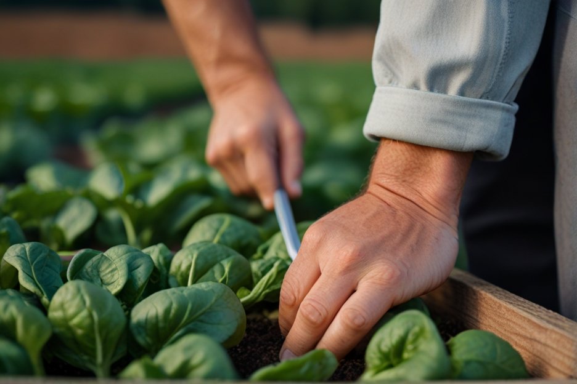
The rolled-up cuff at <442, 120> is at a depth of 85cm.
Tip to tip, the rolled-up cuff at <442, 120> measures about 13cm.
